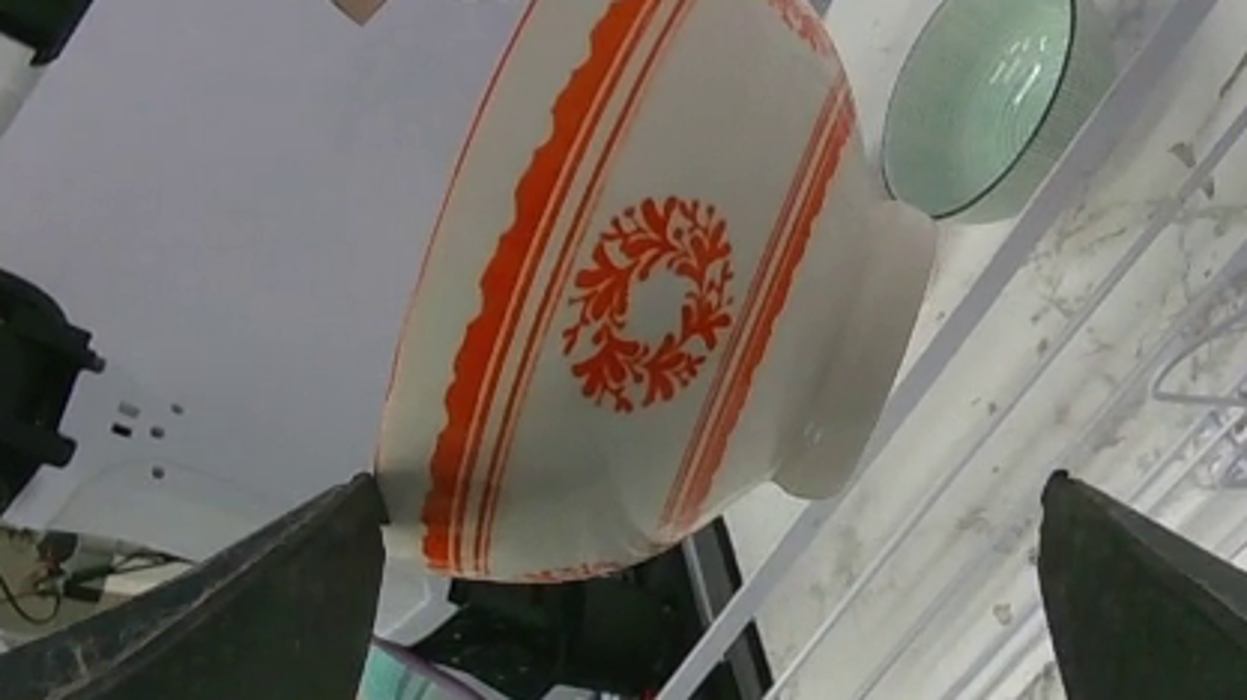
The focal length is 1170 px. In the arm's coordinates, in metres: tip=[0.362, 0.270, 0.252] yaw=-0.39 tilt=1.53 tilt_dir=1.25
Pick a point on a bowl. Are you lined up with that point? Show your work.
Bowl: pixel (665, 303)
Spot straight below the gripper: (709, 506)
Error right in the image ≈ 0.016 m (measured in the arm's xy plane; from this camera angle, the point appears left of the landing spot)
Error up in the image ≈ 0.016 m
Image right, in the arm's axes = (cos(yaw), sin(yaw)) = (cos(-0.39), sin(-0.39)) = (0.925, -0.380)
Image up, in the arm's axes = (-sin(yaw), cos(yaw)) = (0.380, 0.925)
Move = error right × image right + error up × image up = 0.016 × (0.925, -0.380) + 0.016 × (0.380, 0.925) = (0.021, 0.009) m
Goal = tip + move = (0.362, 0.270) + (0.021, 0.009) = (0.383, 0.279) m
Distance to move = √(0.021² + 0.009²) = 0.023 m
Lined up (within 0.02 m)? 0.023 ≥ 0.02, so no
